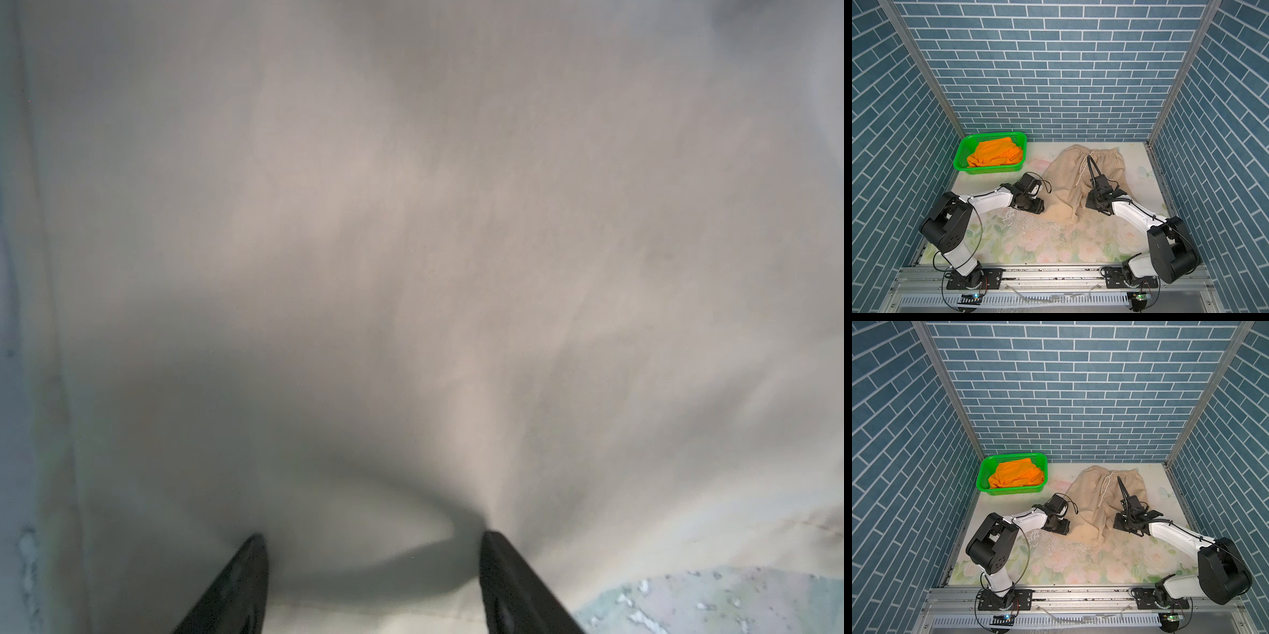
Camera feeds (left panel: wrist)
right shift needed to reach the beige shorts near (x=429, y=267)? Yep.
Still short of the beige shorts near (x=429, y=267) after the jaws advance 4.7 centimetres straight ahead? Nope.
